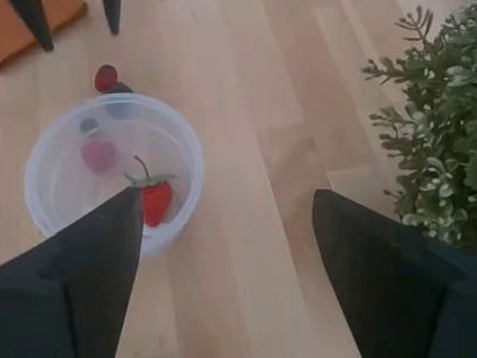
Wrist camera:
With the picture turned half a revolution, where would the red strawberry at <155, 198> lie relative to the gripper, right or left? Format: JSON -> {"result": "right"}
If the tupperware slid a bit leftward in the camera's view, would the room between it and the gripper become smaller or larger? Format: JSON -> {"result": "larger"}
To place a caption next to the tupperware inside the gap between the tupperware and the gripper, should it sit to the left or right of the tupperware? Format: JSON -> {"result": "right"}
